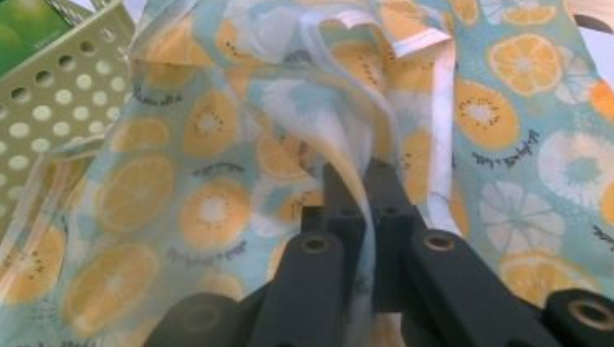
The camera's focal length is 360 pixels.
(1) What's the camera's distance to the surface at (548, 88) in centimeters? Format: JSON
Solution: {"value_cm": 21.2}
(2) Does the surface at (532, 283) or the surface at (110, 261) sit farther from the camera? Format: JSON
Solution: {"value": "surface at (110, 261)"}
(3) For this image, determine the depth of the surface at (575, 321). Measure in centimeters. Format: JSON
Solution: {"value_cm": 5.2}
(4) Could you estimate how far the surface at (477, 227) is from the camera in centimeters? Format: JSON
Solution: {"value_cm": 17.8}
